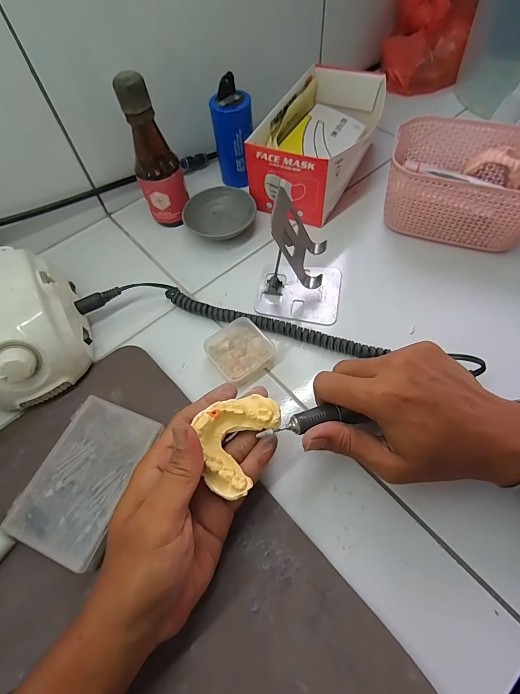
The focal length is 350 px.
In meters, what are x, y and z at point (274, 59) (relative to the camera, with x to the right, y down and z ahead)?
(0.022, -0.433, 0.533)

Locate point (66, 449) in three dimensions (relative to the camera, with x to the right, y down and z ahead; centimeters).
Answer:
(-16.4, 8.7, 29.8)

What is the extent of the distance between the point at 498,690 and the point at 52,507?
12.96 inches

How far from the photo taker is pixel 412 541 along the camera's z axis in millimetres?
269

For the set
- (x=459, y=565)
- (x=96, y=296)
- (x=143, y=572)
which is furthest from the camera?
(x=96, y=296)

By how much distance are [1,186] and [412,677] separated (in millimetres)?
645

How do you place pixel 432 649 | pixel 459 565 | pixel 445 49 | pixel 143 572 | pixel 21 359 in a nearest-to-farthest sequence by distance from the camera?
pixel 143 572
pixel 432 649
pixel 459 565
pixel 21 359
pixel 445 49

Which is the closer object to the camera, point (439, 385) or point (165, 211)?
point (439, 385)

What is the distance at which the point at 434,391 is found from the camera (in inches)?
9.41

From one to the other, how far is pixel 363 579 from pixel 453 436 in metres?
0.125

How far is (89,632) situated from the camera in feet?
0.662

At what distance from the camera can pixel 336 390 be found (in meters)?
0.261

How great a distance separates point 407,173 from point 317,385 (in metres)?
0.249

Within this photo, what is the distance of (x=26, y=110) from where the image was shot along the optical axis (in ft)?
1.449

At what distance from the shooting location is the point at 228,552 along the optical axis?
270 mm

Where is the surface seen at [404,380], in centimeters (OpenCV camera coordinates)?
(9.9, 2.3, 24.3)

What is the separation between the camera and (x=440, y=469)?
24.1cm

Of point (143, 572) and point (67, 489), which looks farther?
point (67, 489)

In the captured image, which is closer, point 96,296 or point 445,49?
point 96,296

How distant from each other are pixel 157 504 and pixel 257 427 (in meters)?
0.090

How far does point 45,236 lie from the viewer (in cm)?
42.4

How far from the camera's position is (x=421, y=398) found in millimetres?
236

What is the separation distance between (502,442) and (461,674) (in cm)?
15.1
